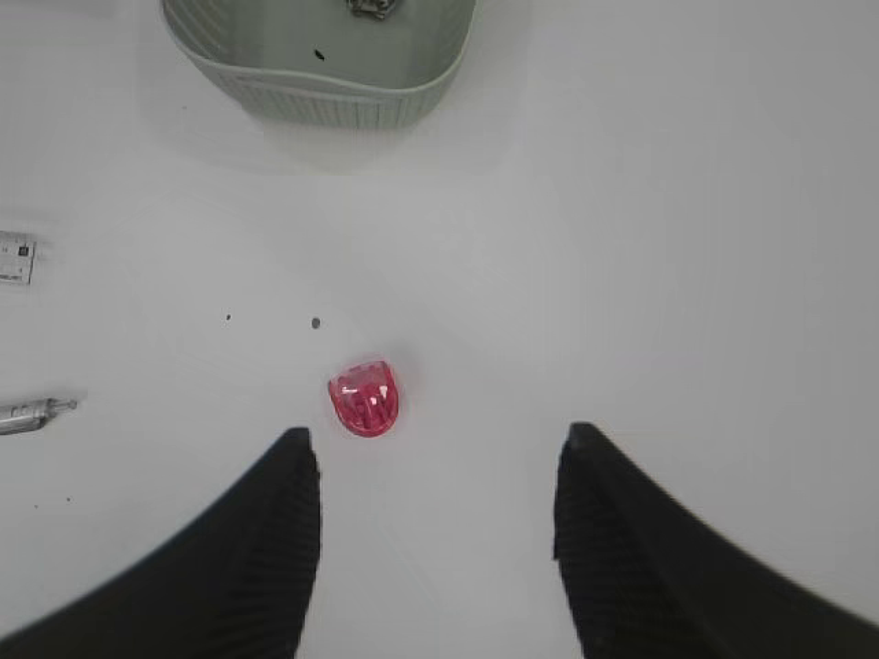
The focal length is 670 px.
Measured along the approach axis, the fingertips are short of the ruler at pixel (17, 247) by 26.9cm.
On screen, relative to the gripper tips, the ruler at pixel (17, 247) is higher.
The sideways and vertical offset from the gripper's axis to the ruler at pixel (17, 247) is 23.1cm left and 5.7cm down.
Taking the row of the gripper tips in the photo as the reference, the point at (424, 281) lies above it.
